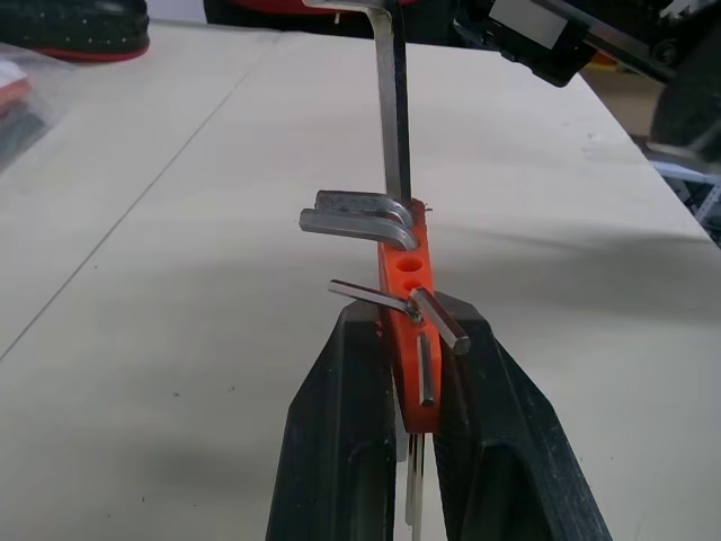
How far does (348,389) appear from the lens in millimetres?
66

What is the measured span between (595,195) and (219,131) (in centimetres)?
29.3

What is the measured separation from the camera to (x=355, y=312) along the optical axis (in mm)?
84

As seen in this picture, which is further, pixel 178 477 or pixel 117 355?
pixel 117 355

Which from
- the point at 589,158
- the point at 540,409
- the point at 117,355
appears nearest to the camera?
the point at 540,409

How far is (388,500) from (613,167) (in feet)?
1.266

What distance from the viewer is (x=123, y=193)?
278mm

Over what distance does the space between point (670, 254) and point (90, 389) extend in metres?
0.328

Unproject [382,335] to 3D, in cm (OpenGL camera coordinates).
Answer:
(0.4, -1.1, -7.8)

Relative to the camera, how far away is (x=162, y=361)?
0.622ft

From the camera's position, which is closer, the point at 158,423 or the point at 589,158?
the point at 158,423

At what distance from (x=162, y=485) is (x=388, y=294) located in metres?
0.123

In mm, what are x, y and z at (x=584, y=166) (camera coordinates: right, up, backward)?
(183, 89, -362)

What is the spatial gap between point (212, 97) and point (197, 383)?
0.995 ft

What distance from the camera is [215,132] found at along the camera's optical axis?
1.139 ft

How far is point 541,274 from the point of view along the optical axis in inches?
9.89

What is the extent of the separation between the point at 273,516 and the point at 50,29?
498mm

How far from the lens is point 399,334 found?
0.076m

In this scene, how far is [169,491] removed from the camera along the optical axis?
150mm

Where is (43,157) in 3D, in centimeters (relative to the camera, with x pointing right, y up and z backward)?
(-21.9, 8.1, -30.0)

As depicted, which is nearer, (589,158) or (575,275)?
(575,275)

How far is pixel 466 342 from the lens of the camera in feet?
0.232

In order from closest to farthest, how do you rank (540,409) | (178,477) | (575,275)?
1. (540,409)
2. (178,477)
3. (575,275)
